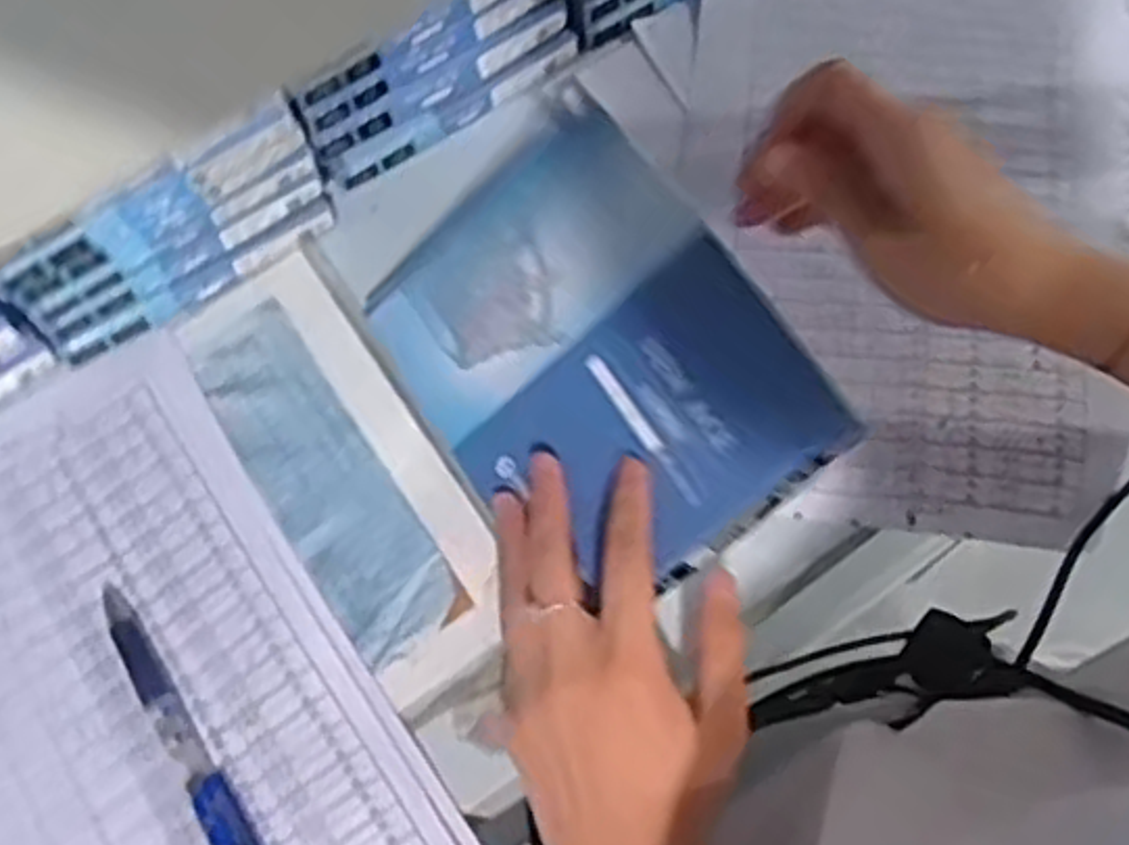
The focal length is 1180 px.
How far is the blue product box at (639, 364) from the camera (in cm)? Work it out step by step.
Edge pixels: (459, 198), (736, 541)
True size: about 18.1 cm
Size in the image = sqrt((736 - 459)^2 + (541 - 198)^2) = 441 px
Depth = focal length * true size / size in the image = 1180 * 18.1 / 441 = 48.4 cm
